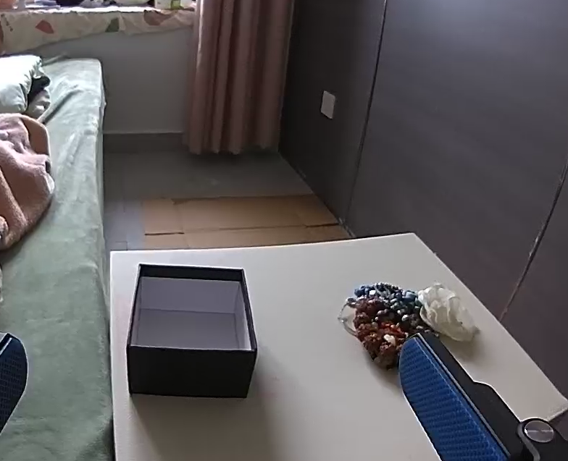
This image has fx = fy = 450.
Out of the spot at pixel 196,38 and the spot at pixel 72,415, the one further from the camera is the spot at pixel 196,38.
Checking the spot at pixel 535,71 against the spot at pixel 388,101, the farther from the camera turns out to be the spot at pixel 388,101.
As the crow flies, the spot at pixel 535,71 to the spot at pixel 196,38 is 131 centimeters.
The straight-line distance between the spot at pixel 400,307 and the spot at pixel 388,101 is 93 centimeters.
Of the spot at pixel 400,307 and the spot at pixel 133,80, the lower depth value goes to the spot at pixel 400,307.
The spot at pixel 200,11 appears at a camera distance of 156 centimeters.
